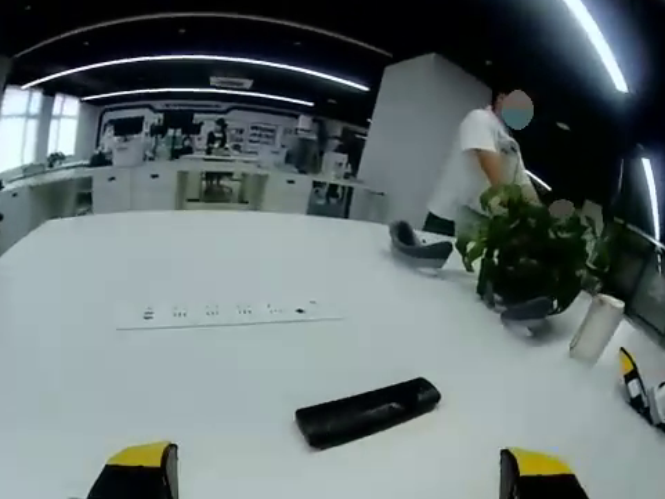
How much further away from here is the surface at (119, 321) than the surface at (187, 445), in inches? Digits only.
4.6
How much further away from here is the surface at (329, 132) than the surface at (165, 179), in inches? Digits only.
93.8
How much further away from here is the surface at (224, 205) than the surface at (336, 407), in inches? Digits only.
102.6
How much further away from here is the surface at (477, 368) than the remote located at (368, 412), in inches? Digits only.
4.1
